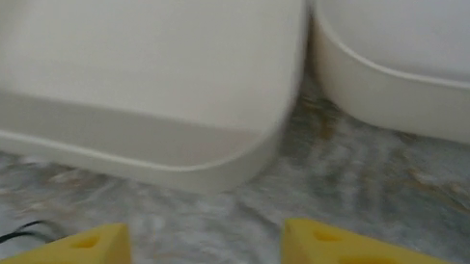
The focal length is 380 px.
### lateral offset of the white plastic tray at [108, 26] from the gripper fingers, in inches?
Left 3.0 inches

### How far must the jaws travel forward to reach the level of the white plastic tray at [108, 26], in inches?
Approximately 9.3 inches

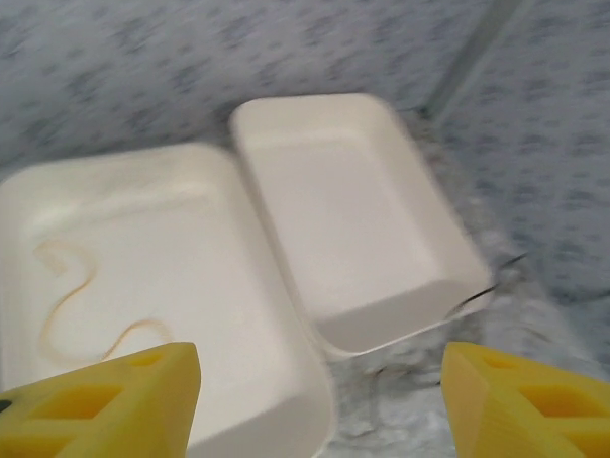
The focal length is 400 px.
### lateral offset of the white plastic tray at [154, 230] from the gripper fingers, in inches?
Left 8.0 inches

### How far must the jaws travel forward to reach the level of the white plastic tray at [154, 230], in inches?
Approximately 14.2 inches

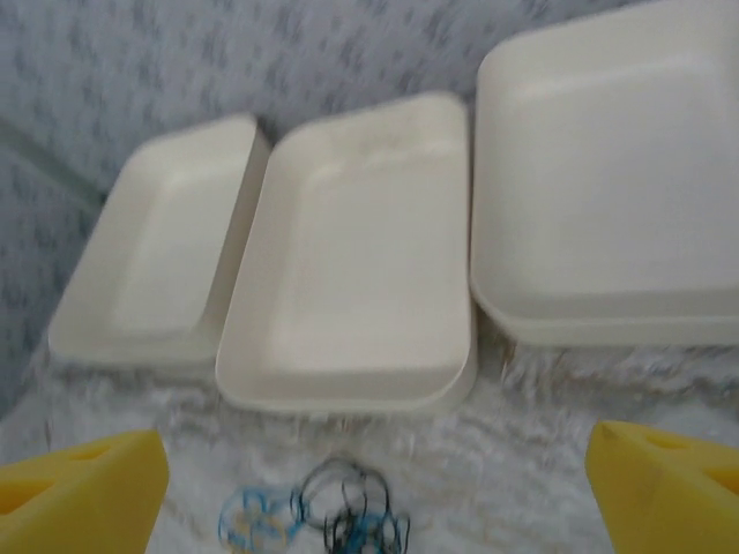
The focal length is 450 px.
### lateral offset of the white plastic tray at [606, 222] from the gripper fingers, in inches?
Right 9.2 inches

### How far must the jaws travel forward to reach the level of the white plastic tray at [606, 222], in inches?
Approximately 14.0 inches

